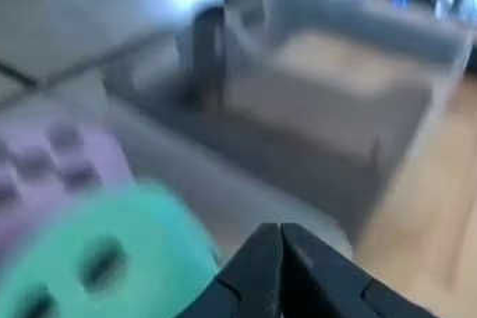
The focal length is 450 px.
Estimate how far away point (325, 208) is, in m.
0.320
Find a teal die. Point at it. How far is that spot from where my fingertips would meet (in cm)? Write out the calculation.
Where the fingertips would meet: pixel (284, 244), depth ≈ 11.0 cm
Teal die: pixel (117, 265), depth ≈ 14.6 cm
Forward = object depth - fingertip depth = 14.6 - 11.0 = 3.6 cm
Right of the fingertips ≈ -5.1 cm
Down from the fingertips ≈ 1.3 cm
Total distance = sqrt(forward^2 + right^2 + down^2) = sqrt(3.6^2 + (-5.1)^2 + 1.3^2) = 6.4 cm
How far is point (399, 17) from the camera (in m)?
0.512
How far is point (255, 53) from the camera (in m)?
0.378
